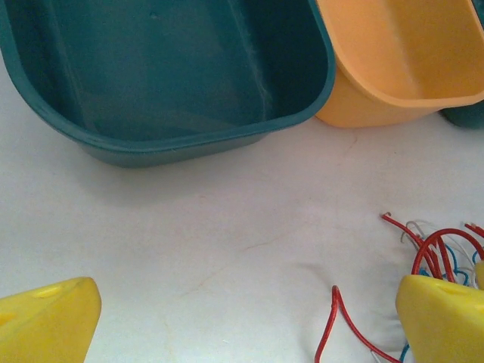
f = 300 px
> Should you shift left or right to be lined up with the orange bin @ x=411, y=54?
right
> Say the move that gets the fingers lined up with the teal bin @ x=152, y=82. I need it in centimeters.
left 6.3, up 4.5
> What's the depth to the orange bin @ x=411, y=54? I need it in centimeters. Just the number.
29.1
> find the forward offset of the teal bin @ x=152, y=82 from the fingertips along the tool axis
I need it in centimeters. Just the number.
14.0
> Would the jaws have to travel up or down in the wrist-cam image to be aimed directly at the orange bin @ x=411, y=54?
up
